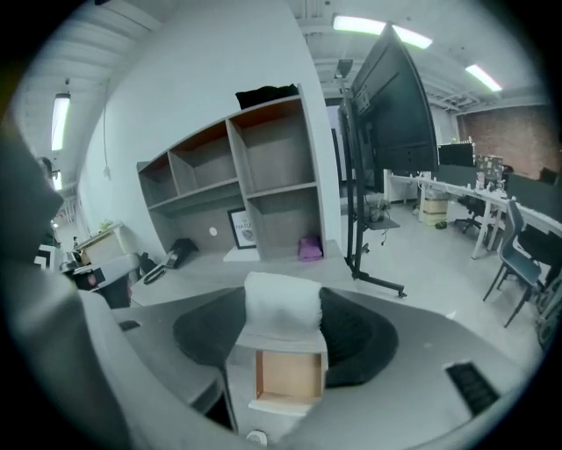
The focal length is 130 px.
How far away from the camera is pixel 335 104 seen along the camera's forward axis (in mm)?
2435

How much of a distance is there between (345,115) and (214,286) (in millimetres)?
1430

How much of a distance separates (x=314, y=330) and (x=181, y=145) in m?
0.703

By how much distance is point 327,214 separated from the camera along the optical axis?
54.5 centimetres

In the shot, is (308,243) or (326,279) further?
(308,243)

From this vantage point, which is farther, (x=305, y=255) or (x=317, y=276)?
(x=305, y=255)

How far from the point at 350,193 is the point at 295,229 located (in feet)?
2.556

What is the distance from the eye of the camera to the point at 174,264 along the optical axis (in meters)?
0.563

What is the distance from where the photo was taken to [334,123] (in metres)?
2.743

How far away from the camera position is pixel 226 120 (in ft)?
1.189

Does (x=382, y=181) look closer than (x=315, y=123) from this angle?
No

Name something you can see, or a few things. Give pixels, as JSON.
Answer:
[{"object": "open drawer", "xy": [289, 376]}]

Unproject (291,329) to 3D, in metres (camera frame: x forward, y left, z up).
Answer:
(0.086, -0.007, -0.085)

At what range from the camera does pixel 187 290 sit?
16.30 inches

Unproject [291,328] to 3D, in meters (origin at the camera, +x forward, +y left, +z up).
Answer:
(0.086, -0.008, -0.084)

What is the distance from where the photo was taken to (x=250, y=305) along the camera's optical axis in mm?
92

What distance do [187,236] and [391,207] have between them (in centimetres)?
387.3

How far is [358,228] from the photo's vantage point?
3.053 ft
